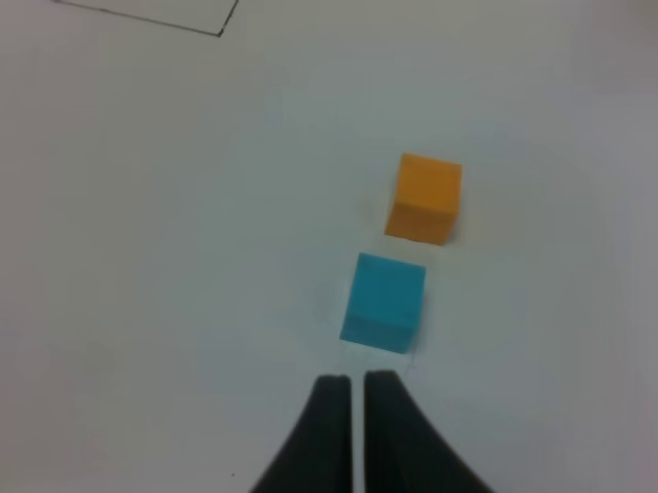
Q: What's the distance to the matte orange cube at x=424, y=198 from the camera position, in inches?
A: Around 15.1 inches.
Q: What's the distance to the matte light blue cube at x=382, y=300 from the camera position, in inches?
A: Around 13.7 inches.
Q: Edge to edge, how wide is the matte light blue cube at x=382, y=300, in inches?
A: 1.6 inches wide.
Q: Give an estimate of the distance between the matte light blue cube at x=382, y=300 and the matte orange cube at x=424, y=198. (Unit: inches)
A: I get 3.0 inches.
